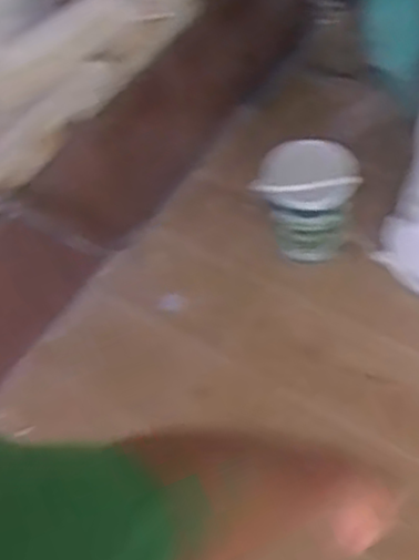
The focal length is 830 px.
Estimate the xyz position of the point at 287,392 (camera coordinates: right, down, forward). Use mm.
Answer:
(158, 226, 1667)

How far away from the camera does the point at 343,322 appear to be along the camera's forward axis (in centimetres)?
167.2

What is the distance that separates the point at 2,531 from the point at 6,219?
1187mm

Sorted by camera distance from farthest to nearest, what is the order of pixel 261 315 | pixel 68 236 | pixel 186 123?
pixel 186 123 → pixel 261 315 → pixel 68 236

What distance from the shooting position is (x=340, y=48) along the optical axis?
192.2 centimetres

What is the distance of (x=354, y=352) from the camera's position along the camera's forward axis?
5.419 ft

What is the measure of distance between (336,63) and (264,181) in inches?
19.49

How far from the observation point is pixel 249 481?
0.685m

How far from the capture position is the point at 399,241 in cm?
159.9

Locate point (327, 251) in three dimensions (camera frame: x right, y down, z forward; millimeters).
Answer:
(246, -60, 1703)

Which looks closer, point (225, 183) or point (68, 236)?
point (68, 236)

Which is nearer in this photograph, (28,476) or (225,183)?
(28,476)

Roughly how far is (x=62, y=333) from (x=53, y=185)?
0.369 metres

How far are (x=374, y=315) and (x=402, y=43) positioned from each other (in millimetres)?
597

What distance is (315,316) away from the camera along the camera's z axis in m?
1.687

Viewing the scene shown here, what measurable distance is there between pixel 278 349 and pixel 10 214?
59.5 centimetres

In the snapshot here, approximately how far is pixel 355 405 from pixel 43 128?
0.789m

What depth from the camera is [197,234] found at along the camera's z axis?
1746 mm

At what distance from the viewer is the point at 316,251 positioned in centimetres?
170.0

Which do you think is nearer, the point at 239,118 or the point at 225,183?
the point at 225,183

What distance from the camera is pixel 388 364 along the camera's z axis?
5.340 feet

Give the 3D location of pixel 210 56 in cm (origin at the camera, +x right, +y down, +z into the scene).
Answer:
(0.2, -48.6, 179.2)

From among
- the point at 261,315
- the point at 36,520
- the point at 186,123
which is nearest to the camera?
the point at 36,520
